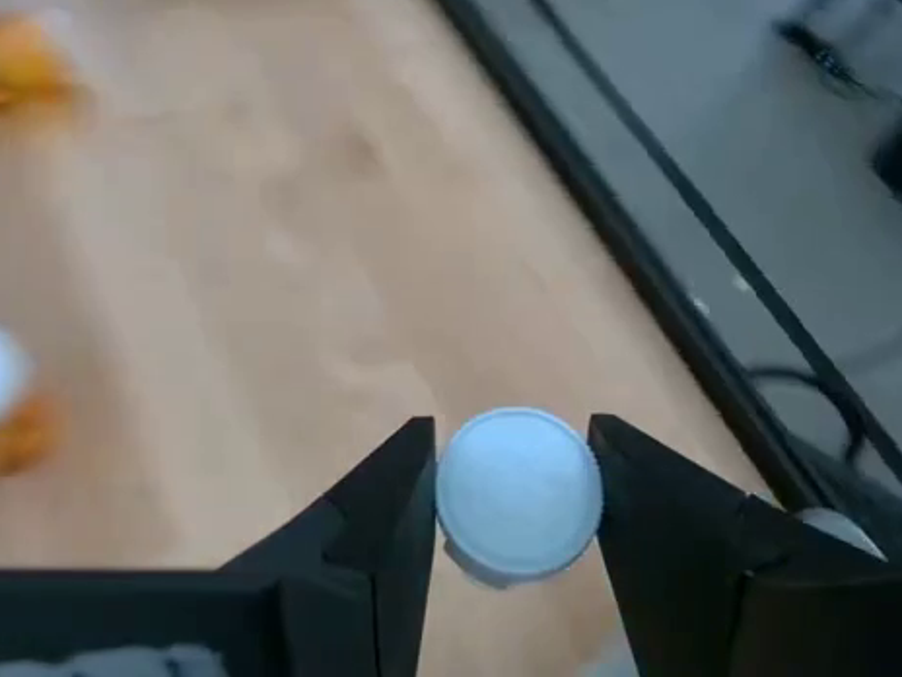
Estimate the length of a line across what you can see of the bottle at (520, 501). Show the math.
Real size ≈ 2.7 cm
Opposite edges: (499, 407), (538, 580)
Size in pixels = sqrt((538 - 499)^2 + (580 - 407)^2) = 177 px
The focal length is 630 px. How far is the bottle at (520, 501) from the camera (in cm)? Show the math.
Depth = focal length * real size / size in pixels = 630 * 2.7 / 177 = 9.6 cm
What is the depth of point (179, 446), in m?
0.294
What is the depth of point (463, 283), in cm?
38.0
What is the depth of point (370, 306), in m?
0.356
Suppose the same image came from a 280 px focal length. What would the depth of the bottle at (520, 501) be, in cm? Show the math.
Depth = focal length * real size / size in pixels = 280 * 2.7 / 177 = 4.3 cm
